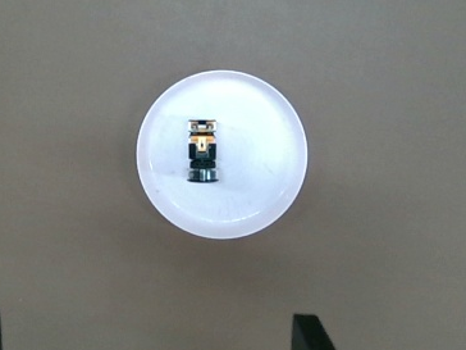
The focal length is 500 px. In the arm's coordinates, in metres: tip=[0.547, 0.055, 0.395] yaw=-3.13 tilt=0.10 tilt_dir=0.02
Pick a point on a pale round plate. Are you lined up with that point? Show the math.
Pale round plate: pixel (261, 137)
Where the gripper would land: (204, 161)
Error right in the picture ≈ 0.062 m
Error up in the picture ≈ 0.021 m
Picture right, in the arm's axes = (cos(yaw), sin(yaw)) = (cos(-3.13), sin(-3.13)) = (-1.000, -0.012)
Picture up, in the arm's axes = (-sin(yaw), cos(yaw)) = (0.012, -1.000)
Move = error right · picture right + error up · picture up = 0.062 · (-1.000, -0.012) + 0.021 · (0.012, -1.000) = (-0.062, -0.022) m
New position = tip + move = (0.547, 0.055) + (-0.062, -0.022) = (0.485, 0.033) m
Length of the move = √((-0.062)² + (-0.022)²) = 0.066 m
Lined up (within 0.02 m)? 0.066 ≥ 0.02, so no
